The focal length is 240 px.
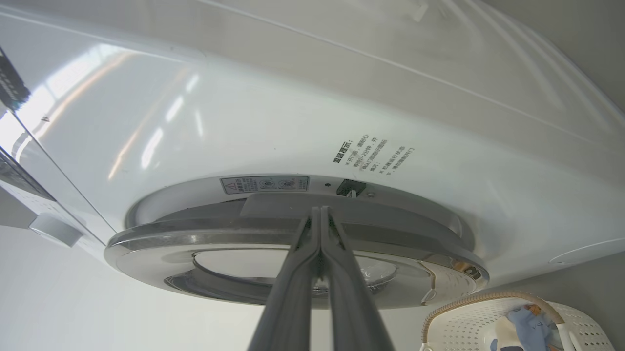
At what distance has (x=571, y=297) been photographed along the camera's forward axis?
38.3cm

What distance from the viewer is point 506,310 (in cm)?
40.8

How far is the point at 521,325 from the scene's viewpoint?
397 millimetres
